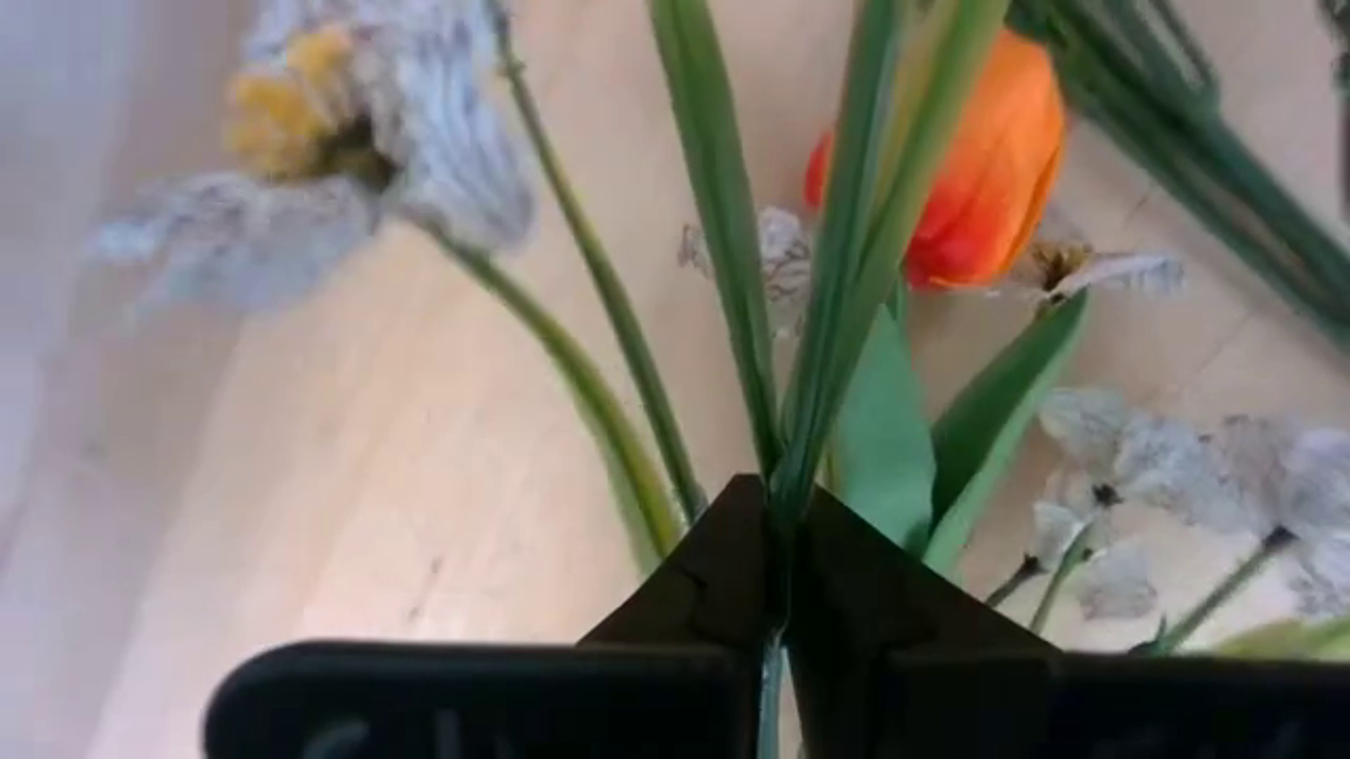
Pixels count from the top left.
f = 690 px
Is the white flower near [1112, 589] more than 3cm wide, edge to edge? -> no
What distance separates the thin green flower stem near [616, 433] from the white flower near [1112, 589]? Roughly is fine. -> roughly 11cm
